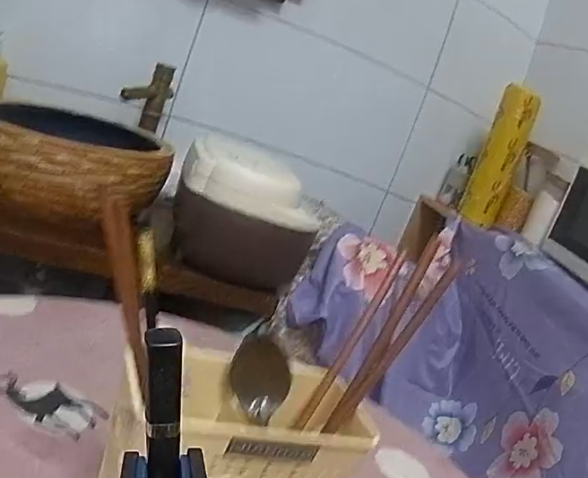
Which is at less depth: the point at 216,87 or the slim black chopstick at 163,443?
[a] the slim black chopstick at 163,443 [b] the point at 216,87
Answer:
a
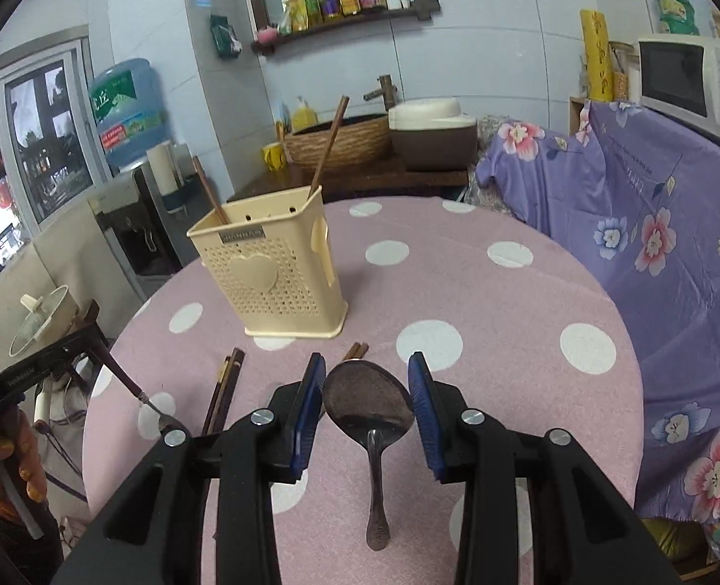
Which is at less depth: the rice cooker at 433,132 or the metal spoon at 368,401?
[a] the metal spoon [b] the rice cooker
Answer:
a
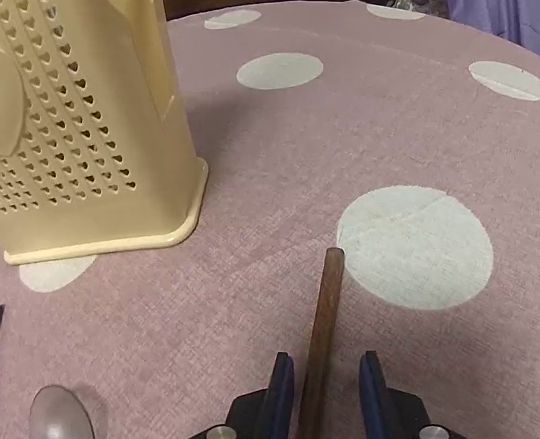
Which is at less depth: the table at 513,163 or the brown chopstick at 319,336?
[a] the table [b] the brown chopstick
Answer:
b
